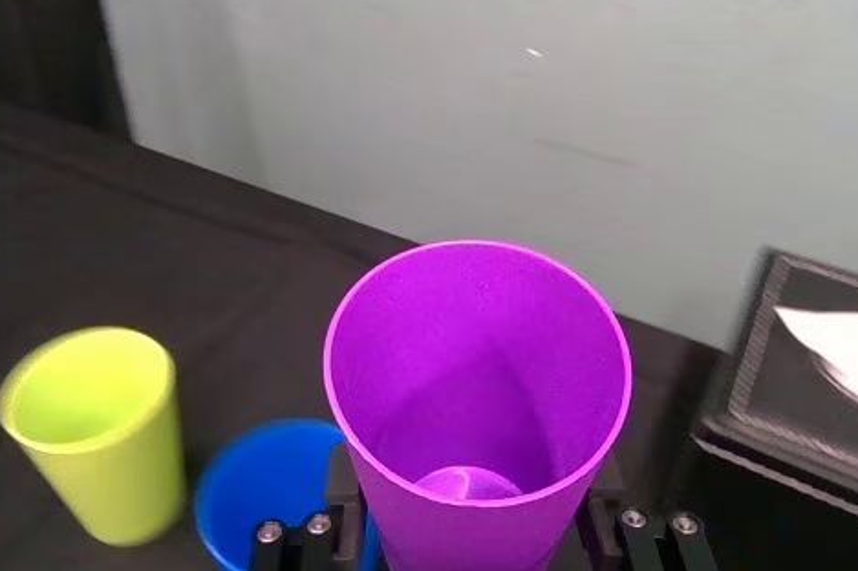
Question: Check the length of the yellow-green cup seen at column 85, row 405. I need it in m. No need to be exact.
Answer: I'd put the yellow-green cup seen at column 85, row 405 at 0.10 metres.

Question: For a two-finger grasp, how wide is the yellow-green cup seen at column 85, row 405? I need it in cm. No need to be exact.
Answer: Looks like 6 centimetres.

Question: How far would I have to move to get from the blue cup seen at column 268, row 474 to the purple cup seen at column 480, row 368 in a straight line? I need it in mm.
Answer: Looks like 141 millimetres.

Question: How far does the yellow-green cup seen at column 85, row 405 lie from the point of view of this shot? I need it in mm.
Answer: Its depth is about 320 millimetres.

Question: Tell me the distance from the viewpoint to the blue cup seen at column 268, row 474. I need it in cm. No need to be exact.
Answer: The depth is 28 centimetres.

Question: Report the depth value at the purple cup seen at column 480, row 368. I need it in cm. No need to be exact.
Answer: I'd say 18 centimetres.

